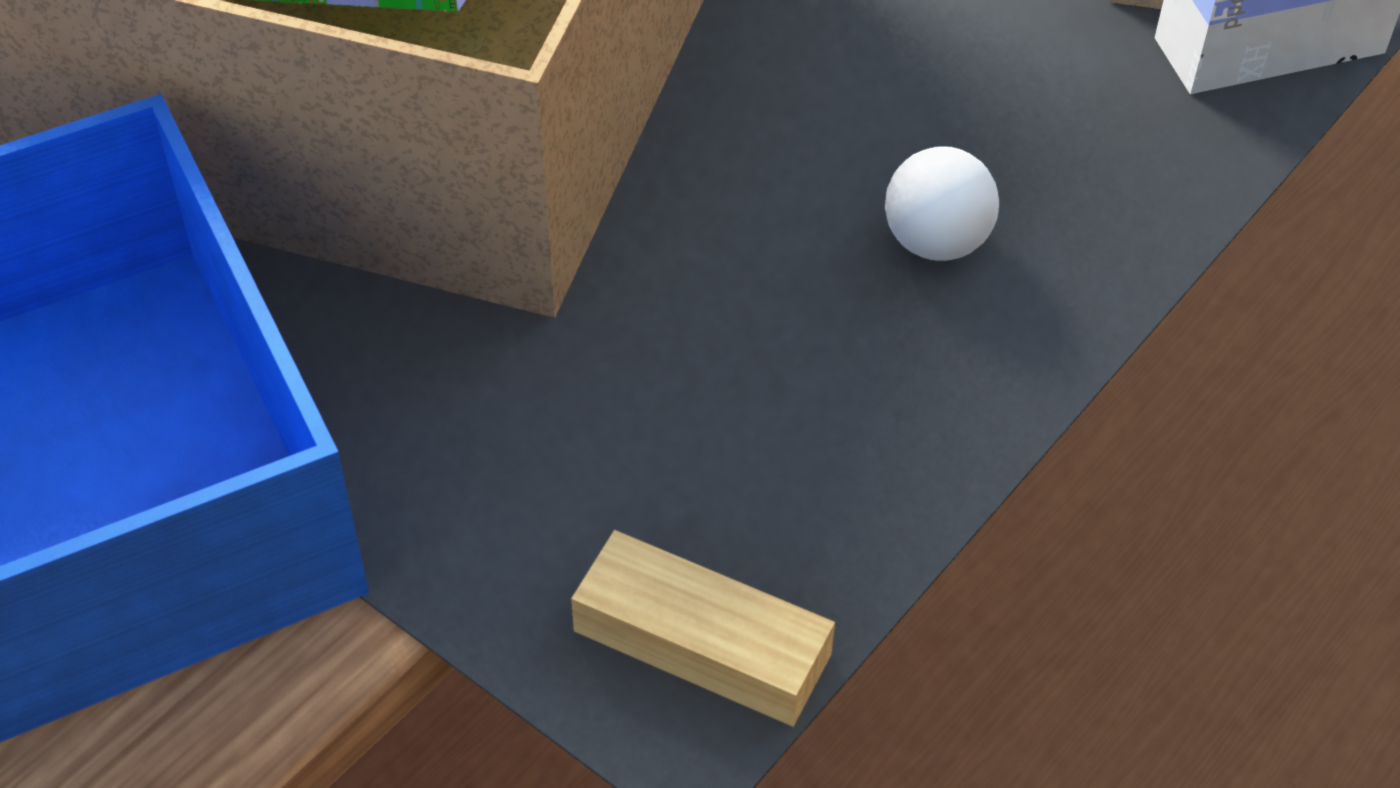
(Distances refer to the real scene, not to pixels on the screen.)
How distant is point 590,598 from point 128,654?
14.9 centimetres

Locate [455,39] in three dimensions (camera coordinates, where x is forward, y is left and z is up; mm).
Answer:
(863, 102, 148)

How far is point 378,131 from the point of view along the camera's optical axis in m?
0.723

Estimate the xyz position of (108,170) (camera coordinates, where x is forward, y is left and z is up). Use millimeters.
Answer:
(739, 211, 80)

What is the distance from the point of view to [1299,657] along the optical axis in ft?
4.649

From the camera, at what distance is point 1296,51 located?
2.783ft

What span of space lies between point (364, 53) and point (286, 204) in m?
0.098

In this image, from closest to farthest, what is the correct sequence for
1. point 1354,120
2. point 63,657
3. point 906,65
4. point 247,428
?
point 63,657, point 247,428, point 906,65, point 1354,120

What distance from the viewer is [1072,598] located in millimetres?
1445

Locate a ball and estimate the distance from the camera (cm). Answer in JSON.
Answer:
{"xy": [942, 203], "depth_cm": 76.1}

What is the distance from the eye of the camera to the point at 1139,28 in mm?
875

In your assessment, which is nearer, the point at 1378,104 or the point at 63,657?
the point at 63,657

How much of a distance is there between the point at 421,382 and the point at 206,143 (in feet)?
0.388

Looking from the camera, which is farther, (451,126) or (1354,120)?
(1354,120)

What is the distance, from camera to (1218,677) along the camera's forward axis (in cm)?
140.7

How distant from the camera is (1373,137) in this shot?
172.6 cm

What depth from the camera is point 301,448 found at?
68.2 centimetres

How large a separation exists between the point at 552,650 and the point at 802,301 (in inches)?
6.93
